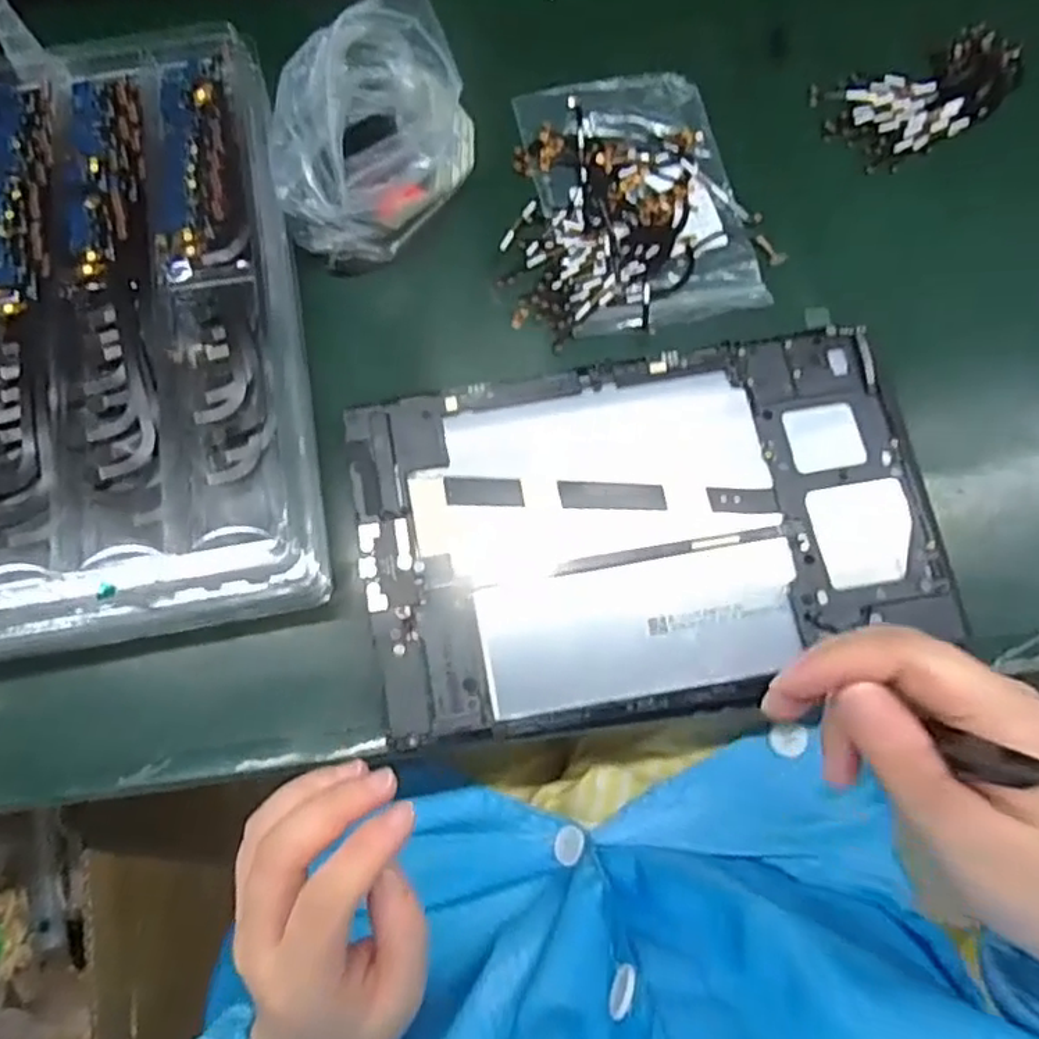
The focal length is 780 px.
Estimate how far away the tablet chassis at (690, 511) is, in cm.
33.8
